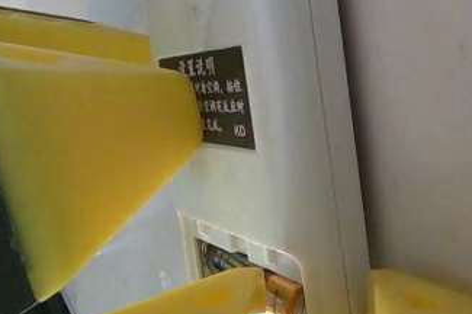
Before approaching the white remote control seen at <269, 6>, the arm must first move 0.8 cm to the left and 4.4 cm up.
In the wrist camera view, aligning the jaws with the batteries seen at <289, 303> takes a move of 0.5 cm to the left and 0.1 cm down.
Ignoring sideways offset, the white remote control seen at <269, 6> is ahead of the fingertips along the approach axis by 1.5 cm.
